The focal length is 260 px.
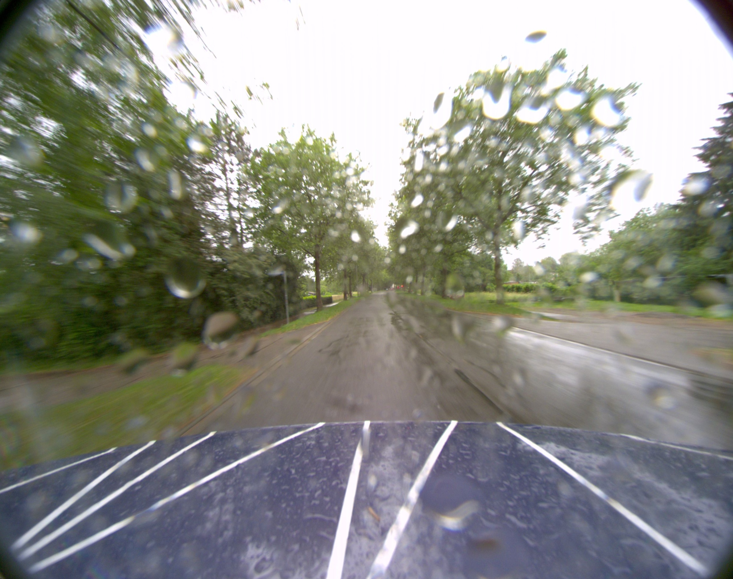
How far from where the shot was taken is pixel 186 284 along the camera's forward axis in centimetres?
1344

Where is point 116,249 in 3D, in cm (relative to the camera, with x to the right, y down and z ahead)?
(-1154, -198, 1182)

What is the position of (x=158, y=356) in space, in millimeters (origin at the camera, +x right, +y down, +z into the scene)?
(-10345, 3137, 12692)

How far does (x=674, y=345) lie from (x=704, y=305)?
20.9m

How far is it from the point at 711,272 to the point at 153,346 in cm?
4709

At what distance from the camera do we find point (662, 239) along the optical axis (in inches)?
1229

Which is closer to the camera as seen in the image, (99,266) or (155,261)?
(155,261)

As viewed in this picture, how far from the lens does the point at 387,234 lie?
46.7 meters

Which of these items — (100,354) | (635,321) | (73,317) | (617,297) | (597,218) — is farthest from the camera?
(617,297)

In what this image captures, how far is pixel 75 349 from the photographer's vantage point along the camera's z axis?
38.4 ft

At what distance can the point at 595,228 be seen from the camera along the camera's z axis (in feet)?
51.1

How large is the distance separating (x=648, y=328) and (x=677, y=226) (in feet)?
102

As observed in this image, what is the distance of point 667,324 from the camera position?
527 inches

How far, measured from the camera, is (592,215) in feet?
56.0

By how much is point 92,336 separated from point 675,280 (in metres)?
42.2

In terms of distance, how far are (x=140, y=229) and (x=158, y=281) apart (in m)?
2.65

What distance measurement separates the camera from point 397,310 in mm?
18717

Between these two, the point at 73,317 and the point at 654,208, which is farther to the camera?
the point at 654,208

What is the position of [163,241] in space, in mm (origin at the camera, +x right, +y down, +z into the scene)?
(-10696, -2650, 13444)

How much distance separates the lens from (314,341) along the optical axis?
8.82 m

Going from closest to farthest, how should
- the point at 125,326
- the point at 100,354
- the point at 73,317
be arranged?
the point at 73,317 → the point at 100,354 → the point at 125,326

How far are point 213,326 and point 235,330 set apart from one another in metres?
1.87

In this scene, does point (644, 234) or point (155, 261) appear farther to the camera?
point (644, 234)
